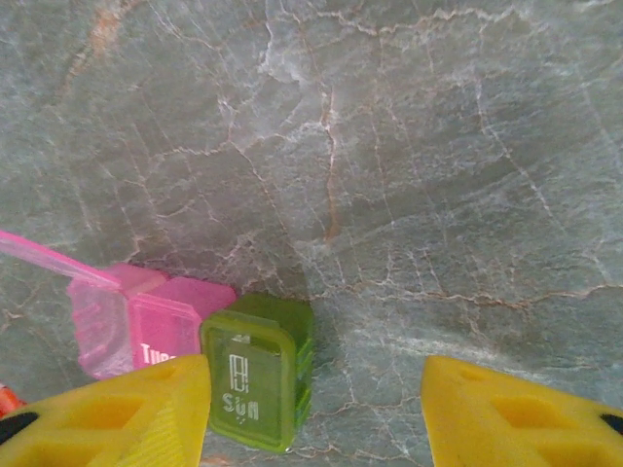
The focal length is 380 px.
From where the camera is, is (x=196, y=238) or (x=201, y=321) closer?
(x=201, y=321)

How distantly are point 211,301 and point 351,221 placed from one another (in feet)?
0.16

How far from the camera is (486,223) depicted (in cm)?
9.6

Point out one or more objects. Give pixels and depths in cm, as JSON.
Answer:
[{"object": "containers", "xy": [147, 326], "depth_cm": 11.7}, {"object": "green box", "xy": [255, 374], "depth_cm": 10.4}]

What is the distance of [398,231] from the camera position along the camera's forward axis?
4.12 inches

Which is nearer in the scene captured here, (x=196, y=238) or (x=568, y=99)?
(x=568, y=99)

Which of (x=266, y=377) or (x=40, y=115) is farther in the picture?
(x=40, y=115)

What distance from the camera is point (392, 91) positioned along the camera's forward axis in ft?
0.32

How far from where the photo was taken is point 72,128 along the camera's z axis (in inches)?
5.56

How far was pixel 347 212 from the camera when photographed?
10.9 cm

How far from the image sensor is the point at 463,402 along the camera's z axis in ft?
0.23

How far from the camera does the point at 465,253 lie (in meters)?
0.10

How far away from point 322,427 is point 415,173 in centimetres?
9.2

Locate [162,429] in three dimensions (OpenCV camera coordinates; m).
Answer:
(-0.027, 0.035, 0.065)

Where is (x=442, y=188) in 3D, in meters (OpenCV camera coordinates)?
(0.033, -0.011, 0.098)

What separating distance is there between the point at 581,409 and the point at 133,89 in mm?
146

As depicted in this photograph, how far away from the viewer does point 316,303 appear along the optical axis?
0.393 ft
